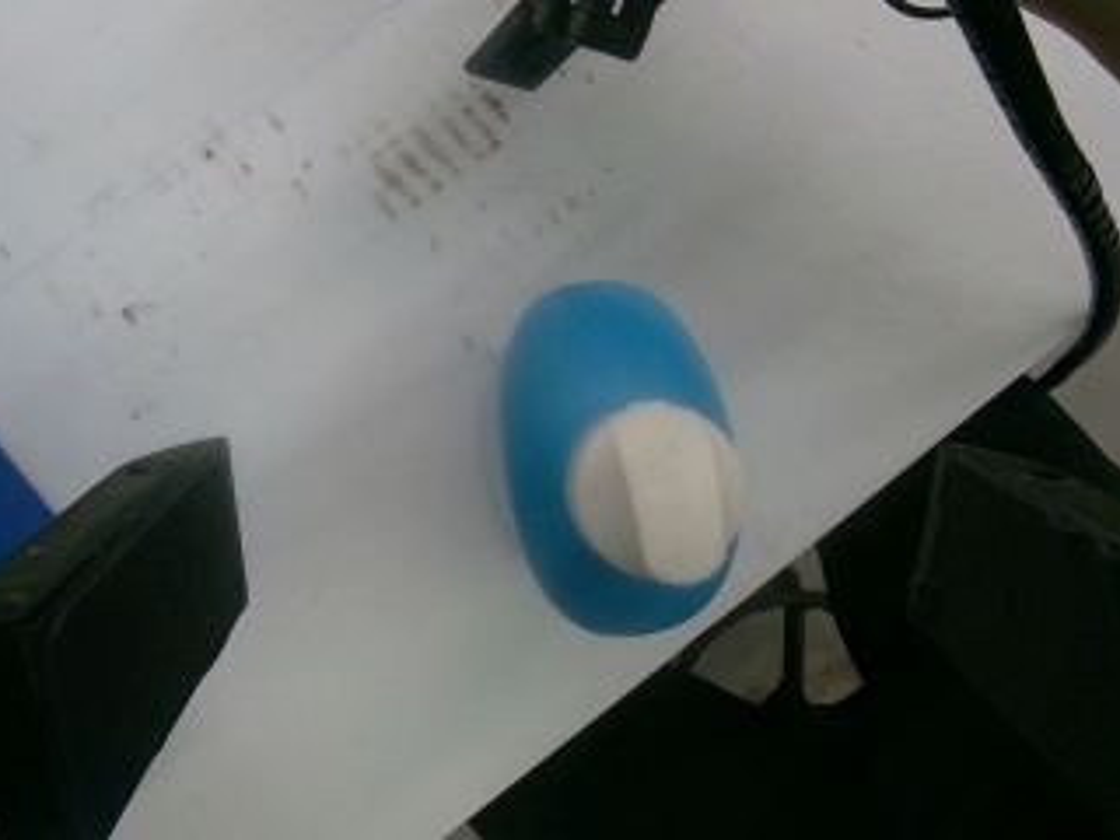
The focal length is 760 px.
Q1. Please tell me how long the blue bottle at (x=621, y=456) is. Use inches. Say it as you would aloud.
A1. three inches

